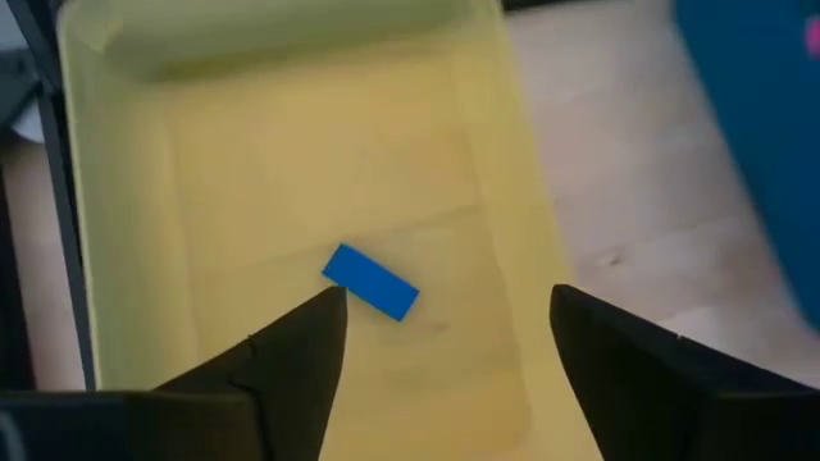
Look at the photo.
Q: Before I do anything, I need to know how wide the blue eraser at pixel (354, 270) is. A rough figure will do.
A: 2cm
Q: Estimate depth: the yellow bin at pixel (297, 126). A rough figure will do.
A: 24cm
Q: Sanity check: how long is the blue eraser at pixel (354, 270) really? A rough figure will do.
A: 5cm
